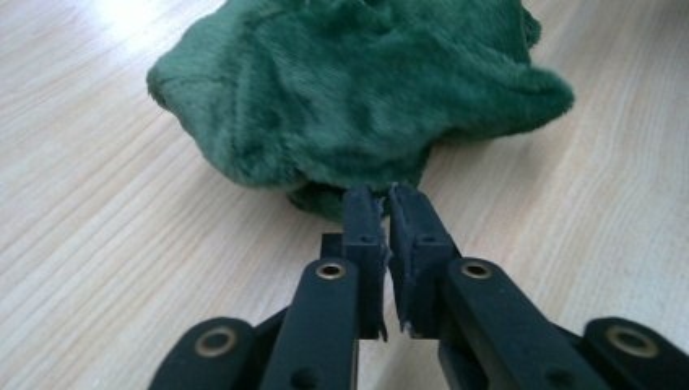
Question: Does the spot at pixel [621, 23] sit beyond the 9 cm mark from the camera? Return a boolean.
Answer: true

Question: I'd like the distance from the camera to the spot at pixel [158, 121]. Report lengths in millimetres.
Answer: 191 mm

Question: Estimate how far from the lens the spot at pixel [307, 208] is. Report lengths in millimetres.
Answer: 148 mm

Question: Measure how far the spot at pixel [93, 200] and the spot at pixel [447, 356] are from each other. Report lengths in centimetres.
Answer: 17.2 cm

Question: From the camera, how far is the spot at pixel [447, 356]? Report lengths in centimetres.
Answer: 7.2 cm

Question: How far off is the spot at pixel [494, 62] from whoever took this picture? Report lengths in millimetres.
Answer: 114 mm

